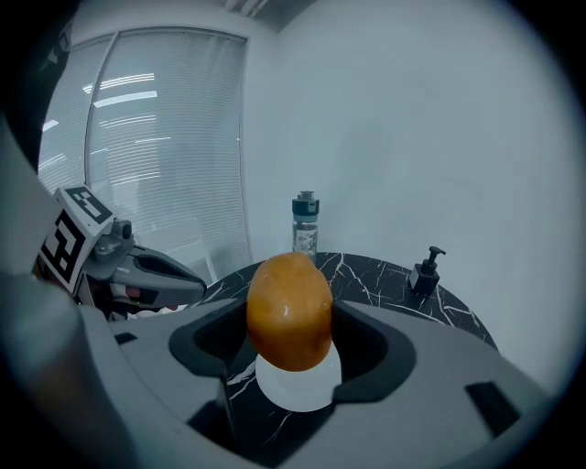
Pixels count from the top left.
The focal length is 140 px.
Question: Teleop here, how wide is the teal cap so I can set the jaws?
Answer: 2.5 inches.

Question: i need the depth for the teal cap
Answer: 12.7 inches.

